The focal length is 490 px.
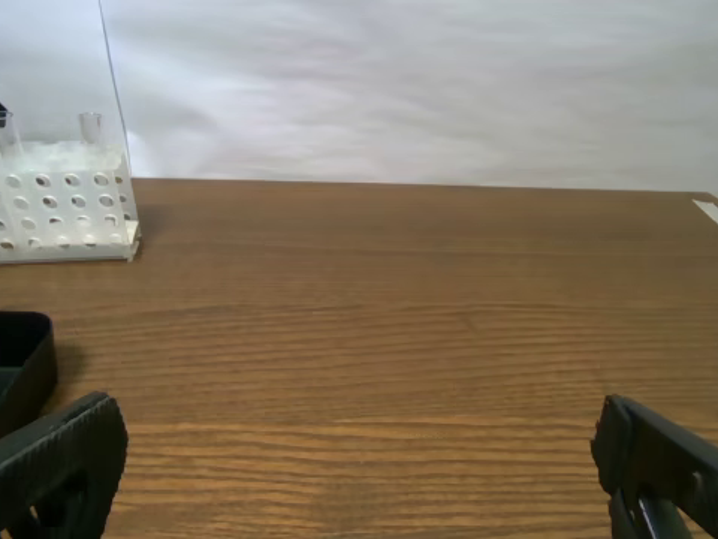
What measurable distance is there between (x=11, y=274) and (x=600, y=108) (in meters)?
0.660

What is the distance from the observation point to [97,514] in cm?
8.8

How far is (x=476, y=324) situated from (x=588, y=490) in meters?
0.154

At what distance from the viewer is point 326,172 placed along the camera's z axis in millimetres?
625

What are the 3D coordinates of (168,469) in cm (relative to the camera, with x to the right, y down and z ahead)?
(-10.9, 11.4, 27.6)

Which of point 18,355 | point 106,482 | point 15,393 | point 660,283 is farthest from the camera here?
point 660,283

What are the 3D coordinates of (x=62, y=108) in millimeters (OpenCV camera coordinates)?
(-340, -184, 557)

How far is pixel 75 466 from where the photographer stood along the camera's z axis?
0.263ft

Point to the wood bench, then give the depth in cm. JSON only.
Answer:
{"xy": [404, 313], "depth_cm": 41.2}

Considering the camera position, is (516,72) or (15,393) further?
(516,72)

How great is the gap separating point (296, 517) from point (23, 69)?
557mm

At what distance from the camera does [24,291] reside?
1.321ft

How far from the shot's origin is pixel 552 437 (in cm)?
31.2

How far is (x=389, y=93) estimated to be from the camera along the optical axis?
576 millimetres

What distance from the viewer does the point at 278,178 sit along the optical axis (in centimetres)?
62.4

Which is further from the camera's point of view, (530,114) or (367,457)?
(530,114)

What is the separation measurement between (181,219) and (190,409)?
0.877ft

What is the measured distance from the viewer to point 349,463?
11.32 inches
